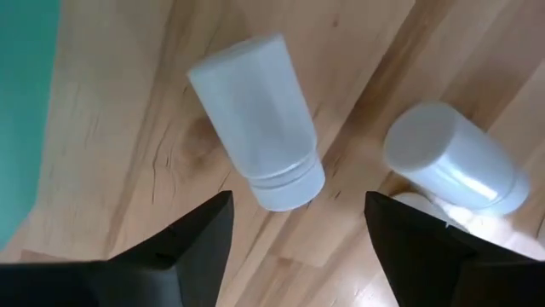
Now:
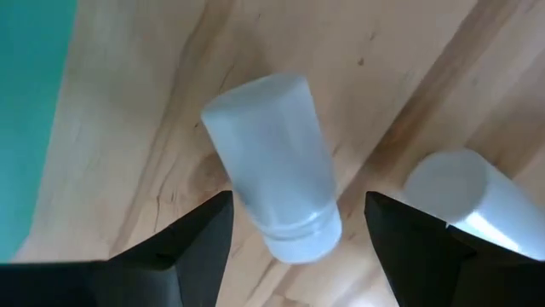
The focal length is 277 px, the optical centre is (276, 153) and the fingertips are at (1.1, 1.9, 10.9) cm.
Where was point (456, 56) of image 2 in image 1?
[425, 13]
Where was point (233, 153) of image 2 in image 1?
[220, 110]
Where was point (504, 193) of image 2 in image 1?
[474, 141]
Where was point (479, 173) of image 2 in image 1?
[449, 122]
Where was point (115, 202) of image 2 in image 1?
[113, 169]
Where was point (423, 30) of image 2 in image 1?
out of view
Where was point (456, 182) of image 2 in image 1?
[428, 130]
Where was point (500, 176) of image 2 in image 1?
[471, 127]
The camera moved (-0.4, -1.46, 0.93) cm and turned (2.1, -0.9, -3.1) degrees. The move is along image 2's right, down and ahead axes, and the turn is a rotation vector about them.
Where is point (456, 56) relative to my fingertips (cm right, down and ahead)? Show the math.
Match in image 1: (425, 13)
Lens distortion: small
Corrected for the turn = (425, 13) rotated by (-2.1, 0.9, 3.1) degrees = (435, 33)
Shift in y = 33 − 56 = -23 px
Pixels from centre = 33 − 153 = -120 px
Depth = (focal length × move down − pixels from centre × move ahead) ÷ shift = (277 × (-1.46) − (-120) × 0.93) ÷ (-23) = (-404.42 − (-111.6)) ÷ (-23) = -292.82 ÷ (-23) = 12.7 cm
Right of the camera ≈ 8.4 cm
Down from the camera ≈ -4.5 cm
From the fingertips = (right, down, depth) − fingertips = (8.4, -4.5, 12.7) − (1.1, 1.9, 10.9) = (7.3, -6.4, 1.8) cm
Between the fingers? no
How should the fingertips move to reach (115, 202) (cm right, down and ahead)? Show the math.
Match in image 1: (113, 169)
Lens distortion: small
Corrected for the turn = (113, 169) rotated by (-2.1, 0.9, 3.1) degrees = (118, 170)
Shift in y = 170 − 202 = -32 px
Pixels from centre = 170 − 153 = 17 px
Depth = (focal length × move down − pixels from centre × move ahead) ÷ shift = (277 × (-1.46) − 17 × 0.93) ÷ (-32) = (-404.42 − 15.81) ÷ (-32) = -420.23 ÷ (-32) = 13.1 cm
Right of the camera = (x − centre x) × depth ÷ focal length = (115 − 276) × 13.1 ÷ 277 = -7.6 cm
Down from the camera = (y − centre y) × depth ÷ focal length = (202 − 153) × 13.1 ÷ 277 = 2.3 cm
From the fingertips = (right, down, depth) − fingertips = (-7.6, 2.3, 13.1) − (1.1, 1.9, 10.9) = (-8.7, 0.4, 2.2) cm
Between the fingers? no
